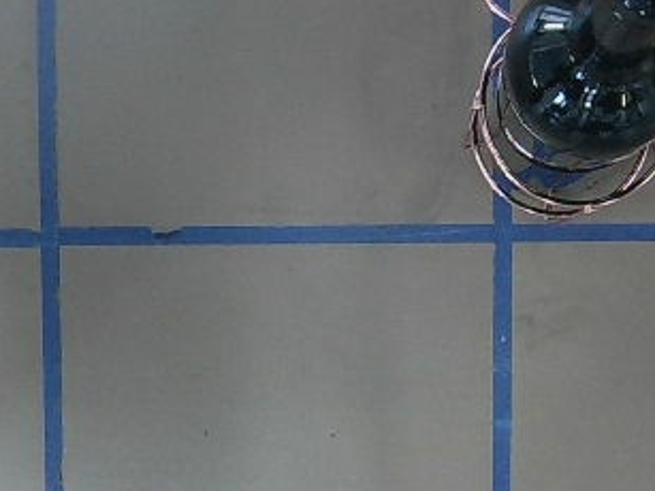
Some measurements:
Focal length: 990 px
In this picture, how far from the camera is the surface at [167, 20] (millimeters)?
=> 552 mm
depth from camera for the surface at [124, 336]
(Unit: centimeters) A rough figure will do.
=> 55 cm
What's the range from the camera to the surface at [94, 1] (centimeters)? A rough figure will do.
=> 56 cm
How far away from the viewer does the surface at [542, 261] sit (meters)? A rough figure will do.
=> 0.53 m
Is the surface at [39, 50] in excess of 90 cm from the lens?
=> no
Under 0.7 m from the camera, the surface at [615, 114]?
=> yes
